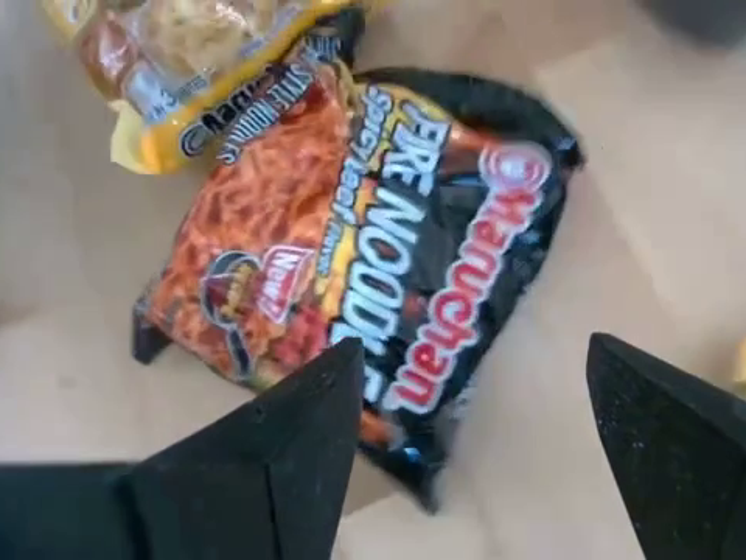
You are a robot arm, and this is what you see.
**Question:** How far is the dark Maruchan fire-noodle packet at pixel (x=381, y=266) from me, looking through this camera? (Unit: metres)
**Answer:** By my estimate, the dark Maruchan fire-noodle packet at pixel (x=381, y=266) is 0.159 m from the camera.

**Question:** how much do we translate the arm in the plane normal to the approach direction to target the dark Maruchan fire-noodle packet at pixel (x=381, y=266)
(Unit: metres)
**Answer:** Centering the claw on the dark Maruchan fire-noodle packet at pixel (x=381, y=266) means moving it 0.025 m to the left and 0.004 m up.

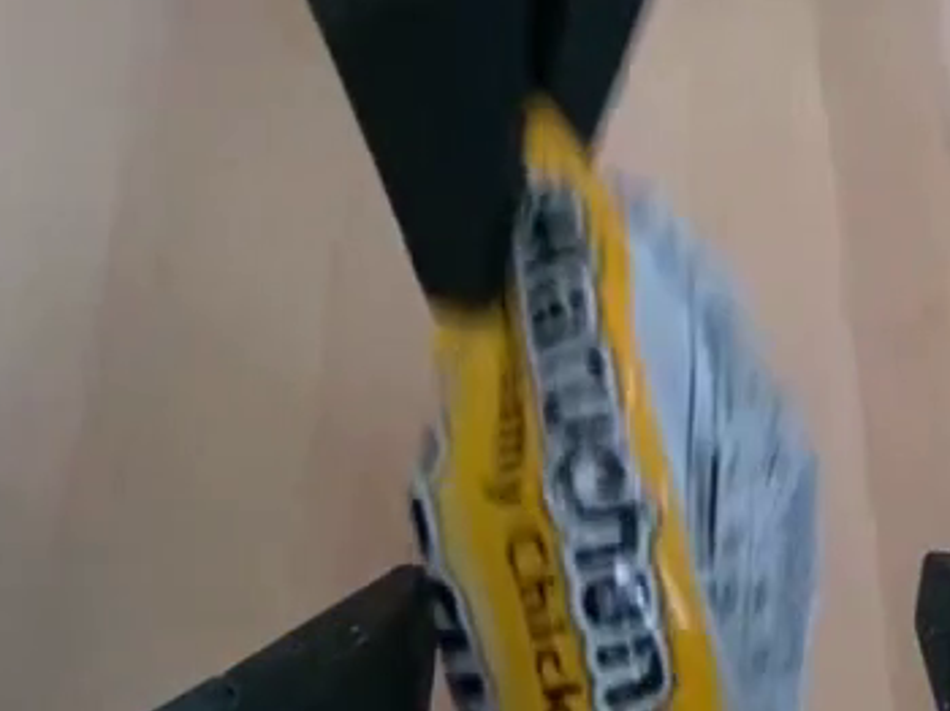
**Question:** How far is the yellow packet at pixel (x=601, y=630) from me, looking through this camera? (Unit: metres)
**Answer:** By my estimate, the yellow packet at pixel (x=601, y=630) is 0.090 m from the camera.

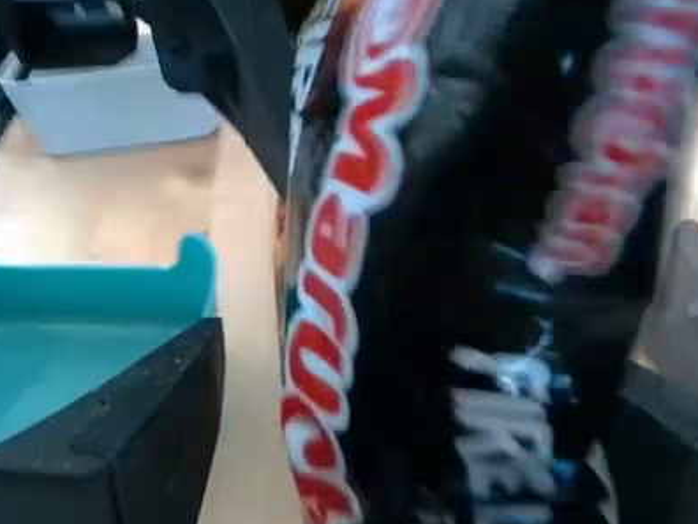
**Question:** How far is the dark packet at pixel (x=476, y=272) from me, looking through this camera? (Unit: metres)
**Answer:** By my estimate, the dark packet at pixel (x=476, y=272) is 0.066 m from the camera.

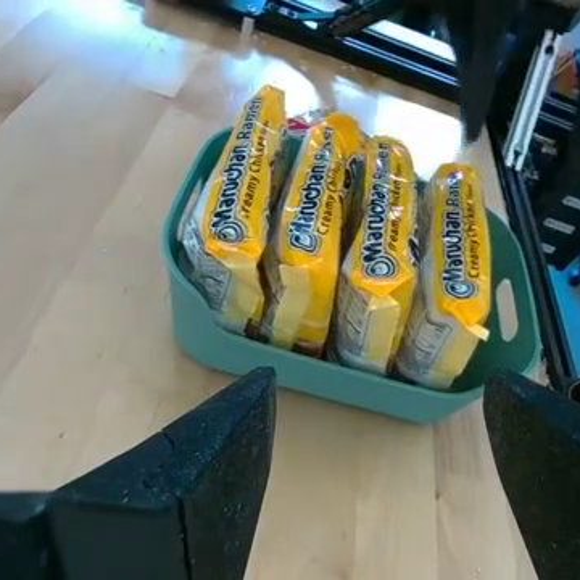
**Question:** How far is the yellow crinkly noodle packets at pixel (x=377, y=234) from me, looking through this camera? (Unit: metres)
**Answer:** By my estimate, the yellow crinkly noodle packets at pixel (x=377, y=234) are 0.252 m from the camera.

